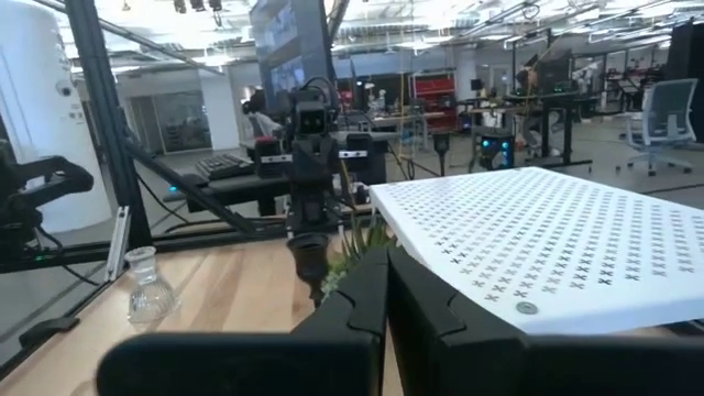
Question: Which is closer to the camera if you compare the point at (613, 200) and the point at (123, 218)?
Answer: The point at (613, 200).

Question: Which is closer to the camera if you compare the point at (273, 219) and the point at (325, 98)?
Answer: The point at (325, 98).

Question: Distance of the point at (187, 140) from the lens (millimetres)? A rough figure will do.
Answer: 4340 mm.

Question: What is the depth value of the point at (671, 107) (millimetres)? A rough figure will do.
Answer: 3793 mm.

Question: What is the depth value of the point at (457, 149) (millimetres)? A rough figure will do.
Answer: 4519 mm.

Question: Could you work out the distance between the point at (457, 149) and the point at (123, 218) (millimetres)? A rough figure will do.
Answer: 4274 mm.

